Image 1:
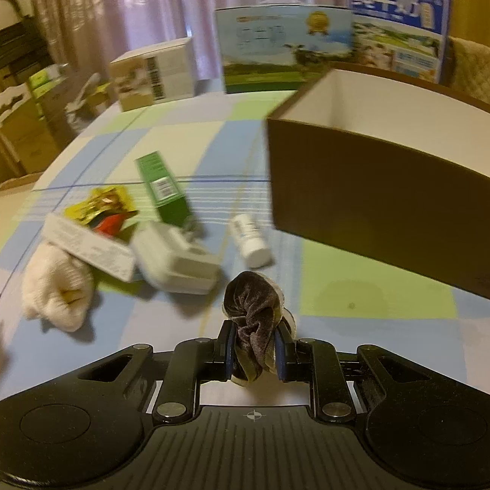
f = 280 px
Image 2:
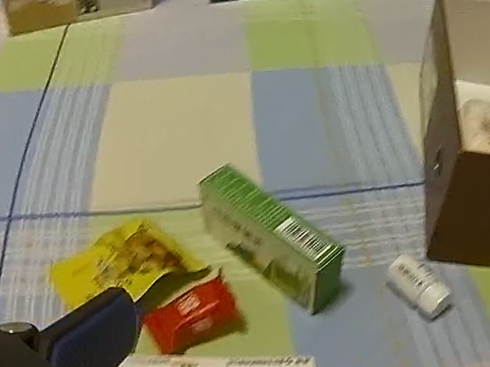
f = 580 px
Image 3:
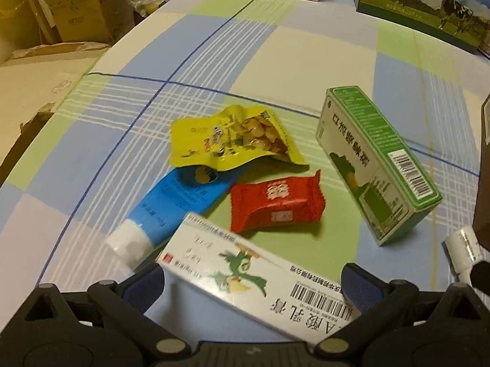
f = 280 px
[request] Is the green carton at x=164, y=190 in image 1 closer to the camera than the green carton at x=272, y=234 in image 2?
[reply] Yes.
